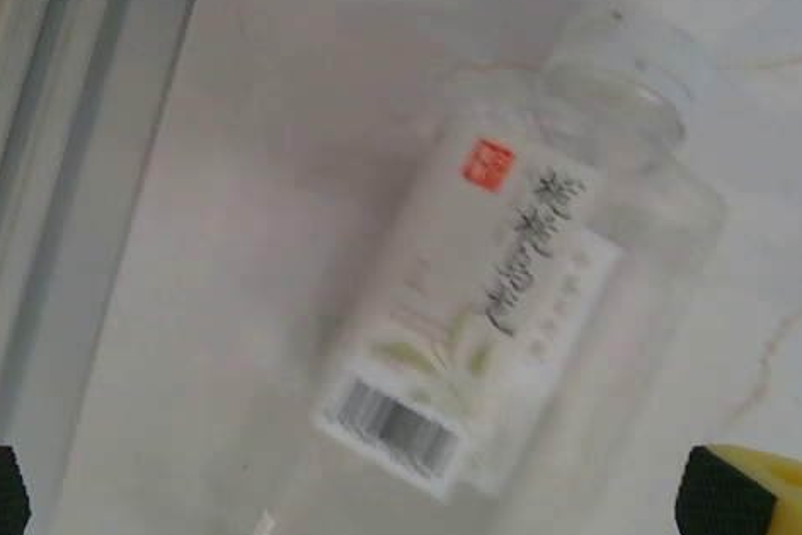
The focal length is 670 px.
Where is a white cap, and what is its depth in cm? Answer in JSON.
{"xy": [632, 62], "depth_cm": 15.9}
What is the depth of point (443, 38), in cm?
20.7
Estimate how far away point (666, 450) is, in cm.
18.8
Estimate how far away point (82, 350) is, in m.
0.201
